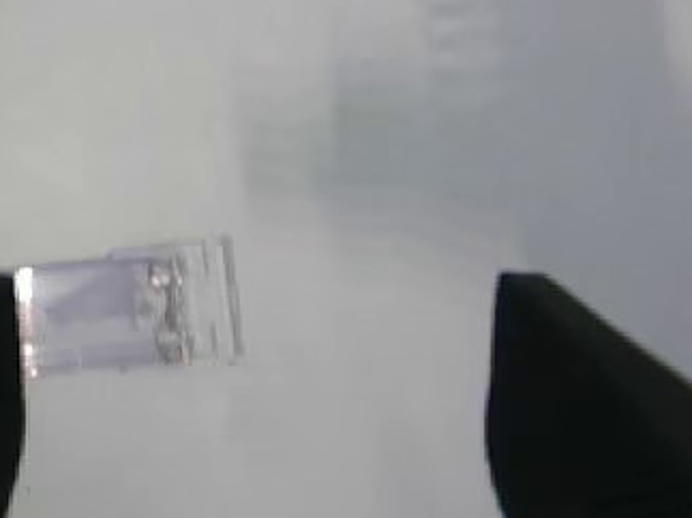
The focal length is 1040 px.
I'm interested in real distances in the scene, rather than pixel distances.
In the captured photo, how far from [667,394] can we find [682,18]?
0.25m

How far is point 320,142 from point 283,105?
0.052 feet

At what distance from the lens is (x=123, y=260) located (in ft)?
1.06

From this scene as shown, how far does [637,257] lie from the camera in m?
0.33

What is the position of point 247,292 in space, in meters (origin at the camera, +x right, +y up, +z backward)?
(-0.031, -0.010, -0.328)

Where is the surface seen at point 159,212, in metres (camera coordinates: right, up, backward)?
(-0.058, 0.014, -0.322)

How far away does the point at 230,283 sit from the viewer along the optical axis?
32.7 centimetres

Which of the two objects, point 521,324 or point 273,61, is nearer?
point 521,324

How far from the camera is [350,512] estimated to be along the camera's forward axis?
0.34 metres

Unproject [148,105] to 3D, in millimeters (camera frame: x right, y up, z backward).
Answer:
(-61, 47, -315)

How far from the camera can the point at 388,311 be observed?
1.090ft

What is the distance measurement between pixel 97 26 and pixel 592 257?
16.8 cm

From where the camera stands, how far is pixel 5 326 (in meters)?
0.11

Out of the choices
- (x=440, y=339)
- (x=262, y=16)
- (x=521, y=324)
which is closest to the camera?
(x=521, y=324)

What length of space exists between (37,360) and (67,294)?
0.91 inches

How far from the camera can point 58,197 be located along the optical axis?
319mm

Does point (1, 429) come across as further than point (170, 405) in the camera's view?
No

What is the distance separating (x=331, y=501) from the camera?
0.34 meters

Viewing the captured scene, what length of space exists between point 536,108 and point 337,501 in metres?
0.14

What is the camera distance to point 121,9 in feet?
1.01

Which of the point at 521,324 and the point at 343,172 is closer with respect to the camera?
the point at 521,324

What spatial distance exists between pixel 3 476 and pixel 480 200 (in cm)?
23.1

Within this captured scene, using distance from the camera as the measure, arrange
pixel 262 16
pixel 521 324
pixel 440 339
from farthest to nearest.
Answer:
pixel 440 339 > pixel 262 16 > pixel 521 324
